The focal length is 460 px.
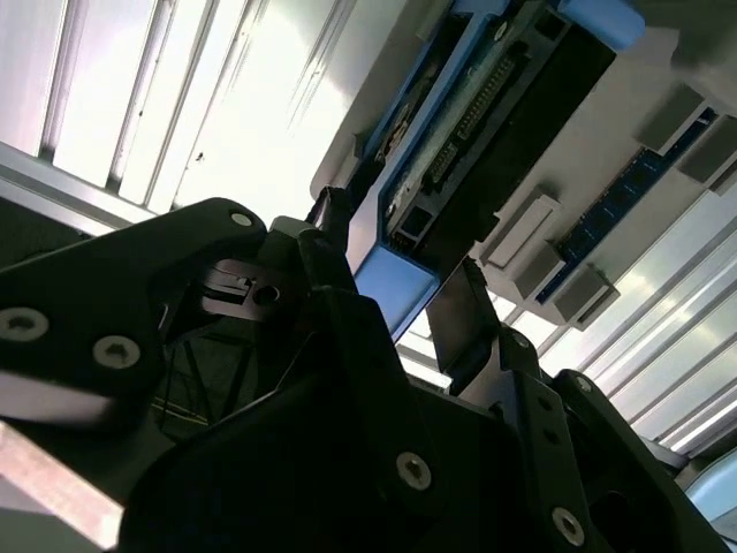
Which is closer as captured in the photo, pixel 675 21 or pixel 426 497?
pixel 426 497

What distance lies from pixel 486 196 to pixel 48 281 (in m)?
0.097

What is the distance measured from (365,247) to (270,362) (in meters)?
0.046

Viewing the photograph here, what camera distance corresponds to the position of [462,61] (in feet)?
0.444

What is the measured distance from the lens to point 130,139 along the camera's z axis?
26.7cm

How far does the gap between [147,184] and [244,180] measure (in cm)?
6.0

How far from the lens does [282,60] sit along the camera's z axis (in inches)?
9.63

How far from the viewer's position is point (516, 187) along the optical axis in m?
0.119

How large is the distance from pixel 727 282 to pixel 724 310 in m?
0.025

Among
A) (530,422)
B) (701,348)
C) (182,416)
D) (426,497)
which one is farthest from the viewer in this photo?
(182,416)

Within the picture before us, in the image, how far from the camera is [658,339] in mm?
343

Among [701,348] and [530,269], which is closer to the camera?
[530,269]

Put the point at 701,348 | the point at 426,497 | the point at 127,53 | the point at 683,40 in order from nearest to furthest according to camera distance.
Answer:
the point at 426,497 < the point at 683,40 < the point at 127,53 < the point at 701,348

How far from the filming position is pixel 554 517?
67 millimetres

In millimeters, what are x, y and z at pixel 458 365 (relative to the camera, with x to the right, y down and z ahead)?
(25, 25, 125)

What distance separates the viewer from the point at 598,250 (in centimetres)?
29.6

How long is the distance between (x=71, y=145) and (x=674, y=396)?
47.6 cm

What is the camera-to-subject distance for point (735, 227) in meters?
0.297

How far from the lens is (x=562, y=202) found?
10.95 inches

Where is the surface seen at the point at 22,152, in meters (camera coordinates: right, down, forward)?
(-0.204, -0.072, 0.268)

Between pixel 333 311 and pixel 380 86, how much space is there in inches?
7.68

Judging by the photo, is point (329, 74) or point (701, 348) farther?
point (701, 348)

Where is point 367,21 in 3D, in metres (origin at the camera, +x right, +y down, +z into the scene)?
(0.001, -0.131, 0.235)
